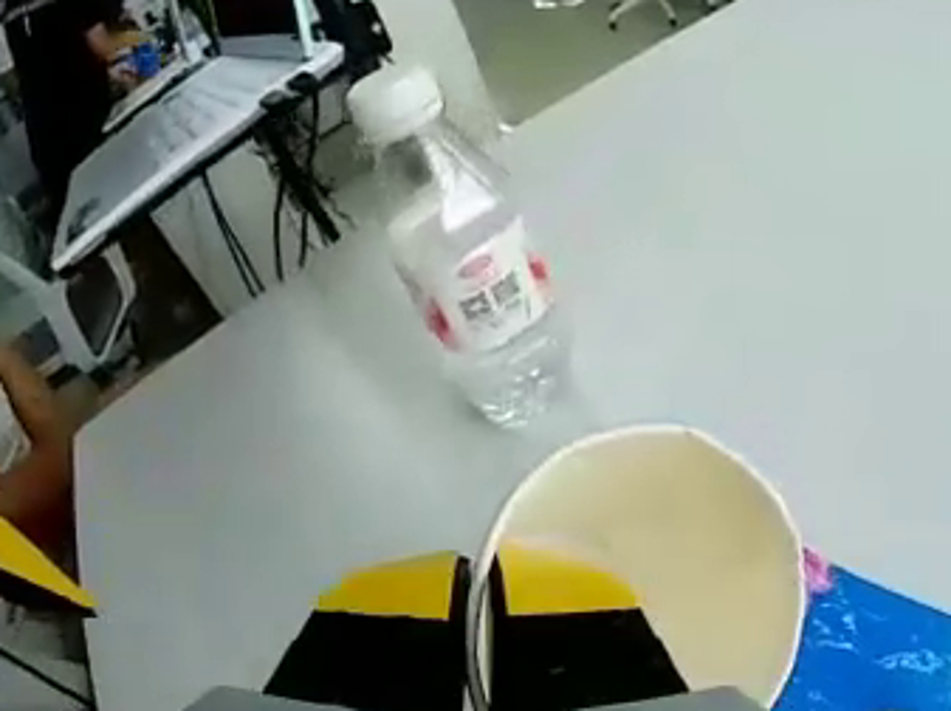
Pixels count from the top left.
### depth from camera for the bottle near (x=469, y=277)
22.3 cm

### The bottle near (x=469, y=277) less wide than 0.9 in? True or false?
false

